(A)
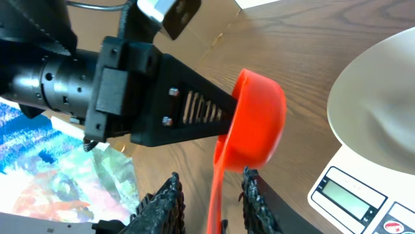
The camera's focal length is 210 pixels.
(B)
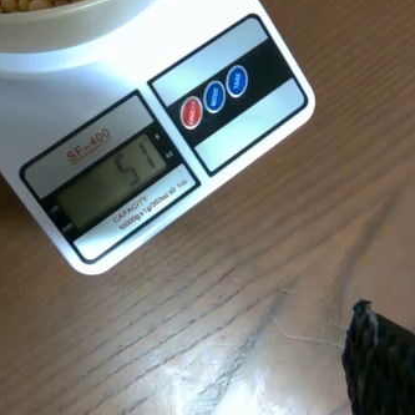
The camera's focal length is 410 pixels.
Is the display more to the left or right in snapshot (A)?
Right.
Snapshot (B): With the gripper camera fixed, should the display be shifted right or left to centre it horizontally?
Right.
